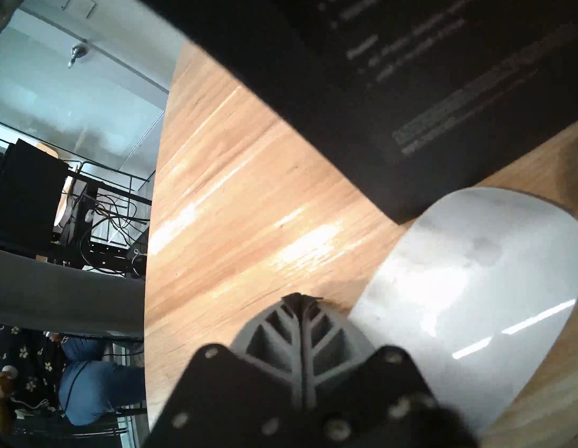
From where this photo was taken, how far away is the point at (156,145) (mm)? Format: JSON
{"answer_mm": 2180}
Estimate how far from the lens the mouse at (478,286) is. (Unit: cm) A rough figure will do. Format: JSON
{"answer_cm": 7}
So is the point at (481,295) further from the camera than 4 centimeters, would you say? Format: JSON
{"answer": true}
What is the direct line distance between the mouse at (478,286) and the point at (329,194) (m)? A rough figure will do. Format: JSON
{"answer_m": 0.08}
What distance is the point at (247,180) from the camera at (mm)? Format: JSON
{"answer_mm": 180}
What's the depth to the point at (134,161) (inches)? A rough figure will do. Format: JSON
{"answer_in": 90}
